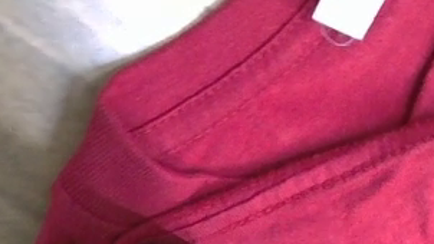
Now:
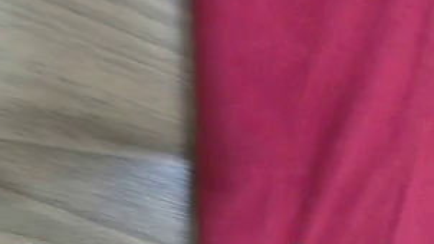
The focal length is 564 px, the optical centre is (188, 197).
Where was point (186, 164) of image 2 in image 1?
out of view
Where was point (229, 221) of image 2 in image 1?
out of view
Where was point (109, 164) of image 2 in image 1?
out of view
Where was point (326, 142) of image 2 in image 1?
out of view
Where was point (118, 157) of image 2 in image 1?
out of view
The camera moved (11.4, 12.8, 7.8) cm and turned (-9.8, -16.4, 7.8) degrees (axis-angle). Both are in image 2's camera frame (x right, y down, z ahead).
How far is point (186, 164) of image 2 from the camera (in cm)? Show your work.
Same point in image 1: out of view, so can't triangulate
Estimated depth ≈ 17.3 cm
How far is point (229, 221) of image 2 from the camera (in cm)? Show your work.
Same point in image 1: out of view, so can't triangulate
Estimated depth ≈ 18.3 cm
